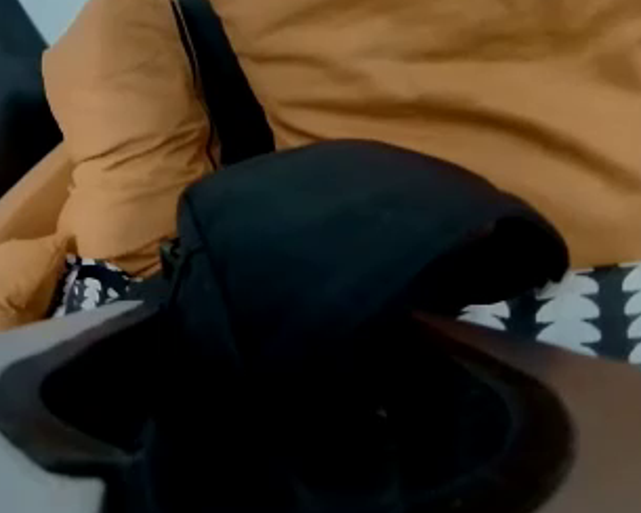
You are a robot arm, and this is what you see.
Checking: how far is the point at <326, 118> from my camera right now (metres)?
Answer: About 0.235 metres from the camera.
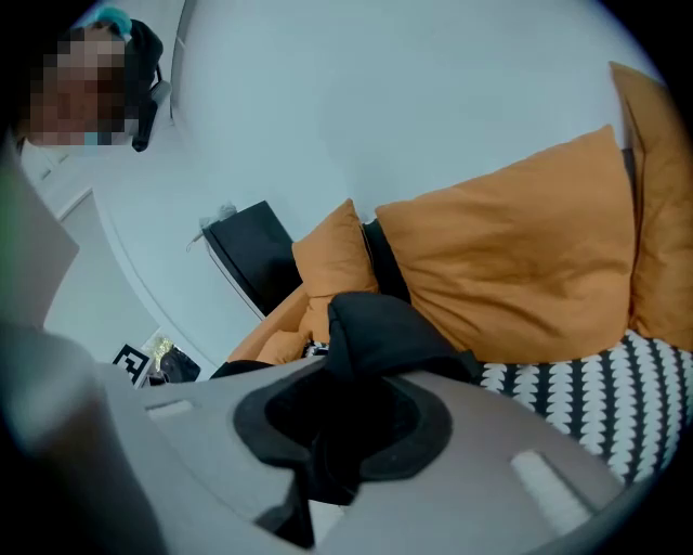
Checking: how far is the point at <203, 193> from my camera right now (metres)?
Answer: About 1.056 metres from the camera.
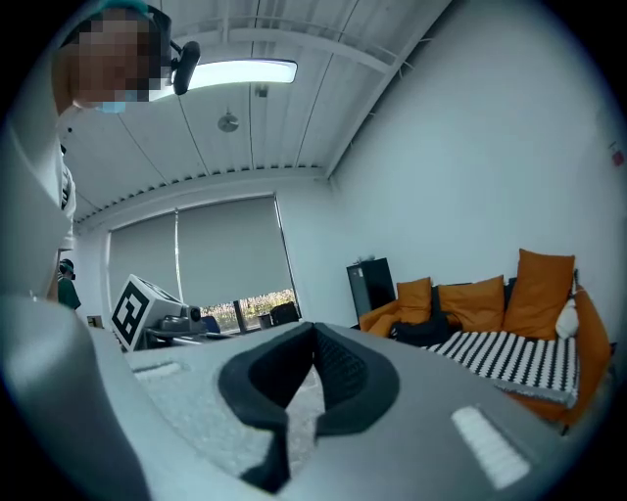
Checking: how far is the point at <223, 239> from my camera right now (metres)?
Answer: About 2.044 metres from the camera.
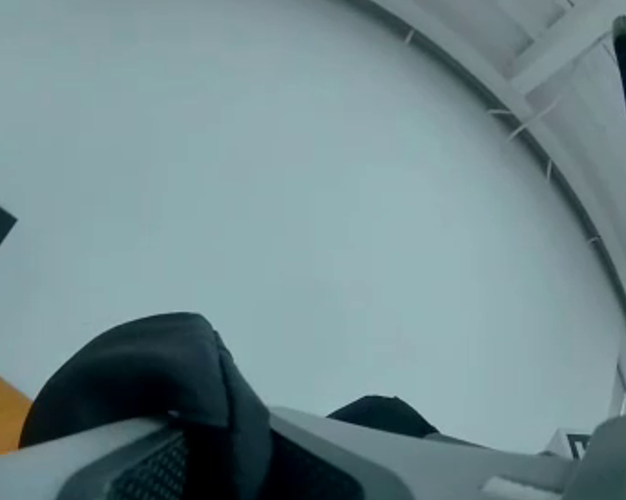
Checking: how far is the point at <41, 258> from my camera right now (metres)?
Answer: About 0.470 metres from the camera.
